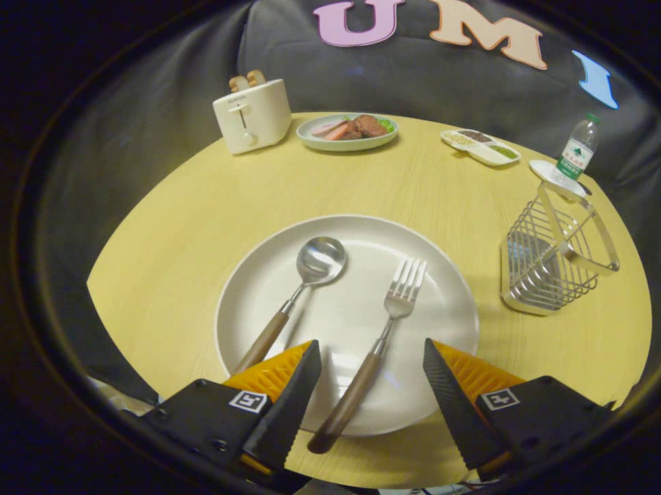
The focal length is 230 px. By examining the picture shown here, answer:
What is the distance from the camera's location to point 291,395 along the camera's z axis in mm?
83

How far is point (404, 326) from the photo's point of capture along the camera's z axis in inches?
6.88

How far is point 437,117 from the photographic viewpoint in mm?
507

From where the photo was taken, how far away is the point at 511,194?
0.274 m

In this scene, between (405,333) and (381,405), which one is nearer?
(381,405)

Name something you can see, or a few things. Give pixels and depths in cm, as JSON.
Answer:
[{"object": "matt pale woodgrain table", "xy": [413, 186], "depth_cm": 30.6}]

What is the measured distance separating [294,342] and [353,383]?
6.8 centimetres

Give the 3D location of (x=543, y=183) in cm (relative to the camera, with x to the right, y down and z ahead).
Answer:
(18.8, -7.3, 12.9)

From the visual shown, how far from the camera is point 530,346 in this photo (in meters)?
0.135

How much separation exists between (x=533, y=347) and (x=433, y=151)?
411 mm

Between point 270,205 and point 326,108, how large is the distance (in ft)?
1.892

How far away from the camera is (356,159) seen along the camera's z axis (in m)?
0.371

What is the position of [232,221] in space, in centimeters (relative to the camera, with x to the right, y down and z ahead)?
(-14.7, -4.4, 31.0)

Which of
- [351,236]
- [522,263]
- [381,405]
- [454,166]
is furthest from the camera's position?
[454,166]

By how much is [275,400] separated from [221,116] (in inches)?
20.47

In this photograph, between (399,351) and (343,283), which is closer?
(399,351)

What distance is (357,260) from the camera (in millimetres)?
224

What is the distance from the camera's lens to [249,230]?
29.1cm
